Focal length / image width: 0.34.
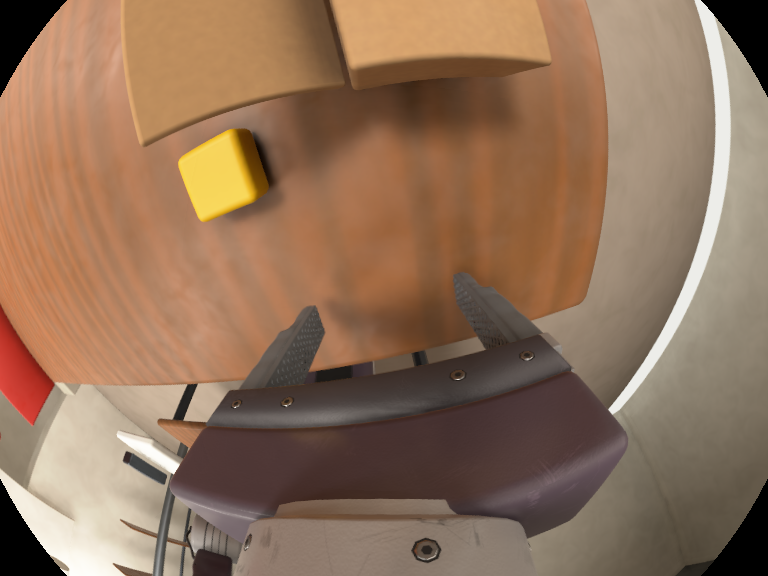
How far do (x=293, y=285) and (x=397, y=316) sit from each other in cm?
9.5

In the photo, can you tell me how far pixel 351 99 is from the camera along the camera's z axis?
0.435 feet

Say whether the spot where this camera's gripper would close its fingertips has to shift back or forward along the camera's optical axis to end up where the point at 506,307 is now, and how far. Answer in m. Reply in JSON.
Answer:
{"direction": "back", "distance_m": 0.073}

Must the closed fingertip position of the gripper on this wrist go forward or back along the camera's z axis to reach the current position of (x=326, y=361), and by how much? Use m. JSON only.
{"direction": "forward", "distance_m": 0.073}

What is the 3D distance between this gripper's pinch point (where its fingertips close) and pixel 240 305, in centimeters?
13.5

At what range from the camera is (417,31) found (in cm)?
6.1

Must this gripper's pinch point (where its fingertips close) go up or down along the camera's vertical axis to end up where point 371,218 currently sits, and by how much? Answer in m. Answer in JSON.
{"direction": "up", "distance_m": 0.062}

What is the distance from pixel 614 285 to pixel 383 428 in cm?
213.6

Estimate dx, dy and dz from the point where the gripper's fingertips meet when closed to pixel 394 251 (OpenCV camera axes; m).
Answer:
(0.006, -0.040, 0.011)

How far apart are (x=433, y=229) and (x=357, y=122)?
0.095 meters

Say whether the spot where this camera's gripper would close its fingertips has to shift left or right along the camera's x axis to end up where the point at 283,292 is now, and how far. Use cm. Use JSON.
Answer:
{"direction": "left", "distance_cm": 8.7}

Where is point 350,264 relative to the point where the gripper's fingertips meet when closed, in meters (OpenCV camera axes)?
(-0.028, -0.031, 0.014)

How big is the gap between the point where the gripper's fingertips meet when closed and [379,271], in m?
0.032

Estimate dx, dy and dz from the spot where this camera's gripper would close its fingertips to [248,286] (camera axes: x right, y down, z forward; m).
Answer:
(-0.118, -0.014, 0.016)

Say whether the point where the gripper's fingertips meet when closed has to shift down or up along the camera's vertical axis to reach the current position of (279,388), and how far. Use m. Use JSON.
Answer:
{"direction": "down", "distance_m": 0.021}

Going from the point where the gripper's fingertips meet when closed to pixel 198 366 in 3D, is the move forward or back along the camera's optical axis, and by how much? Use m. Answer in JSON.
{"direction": "forward", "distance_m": 0.070}

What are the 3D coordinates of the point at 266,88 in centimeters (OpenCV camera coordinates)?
(-4.4, -7.5, 7.0)

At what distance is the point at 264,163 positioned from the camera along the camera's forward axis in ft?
0.489

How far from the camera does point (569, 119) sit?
13.9 cm

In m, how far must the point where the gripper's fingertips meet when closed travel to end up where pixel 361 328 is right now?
0.061
